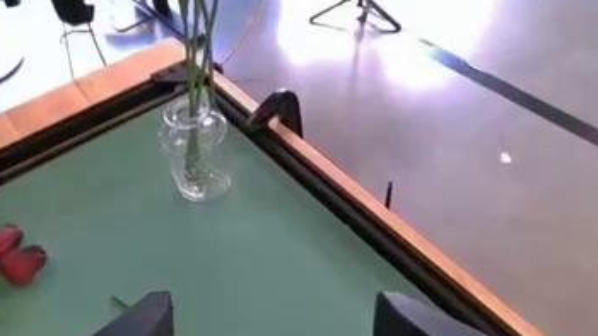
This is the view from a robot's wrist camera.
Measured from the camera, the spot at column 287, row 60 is 244 cm away.
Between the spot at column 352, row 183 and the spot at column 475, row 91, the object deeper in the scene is the spot at column 475, row 91.
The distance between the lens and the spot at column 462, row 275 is 49 cm.
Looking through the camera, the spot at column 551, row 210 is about 170 cm away.
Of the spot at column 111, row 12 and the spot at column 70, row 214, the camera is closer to the spot at column 70, row 214.
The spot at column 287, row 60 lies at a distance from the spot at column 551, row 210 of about 122 cm.
